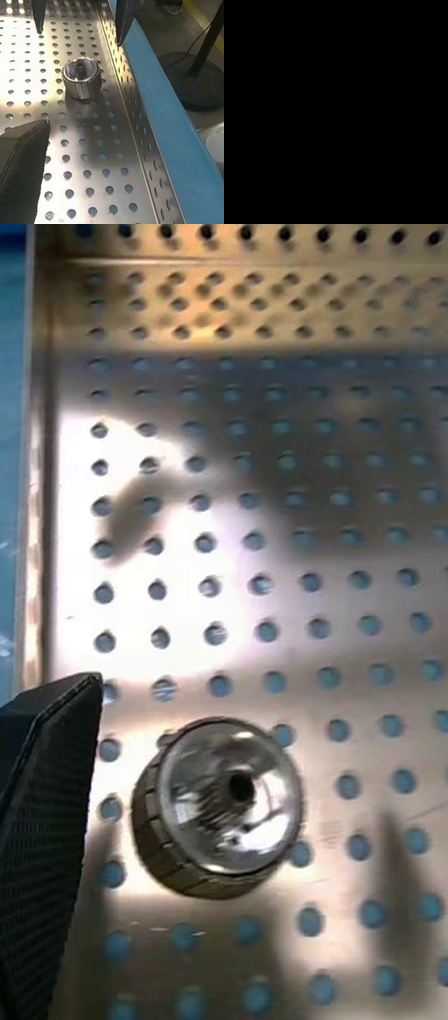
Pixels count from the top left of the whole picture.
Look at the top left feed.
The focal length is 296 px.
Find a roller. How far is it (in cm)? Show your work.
Location: (81, 80)
Endpoints: (78, 57), (85, 101)
Apparent size = √((85 - 78)² + (101 - 57)²) = 45 px
Physical size ≈ 4.1 cm
Distance = focal length × physical size / apparent size = 296 × 4.1 / 45 = 27.0 cm
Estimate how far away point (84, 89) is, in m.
0.261
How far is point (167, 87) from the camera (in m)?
0.307
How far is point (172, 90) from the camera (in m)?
0.306
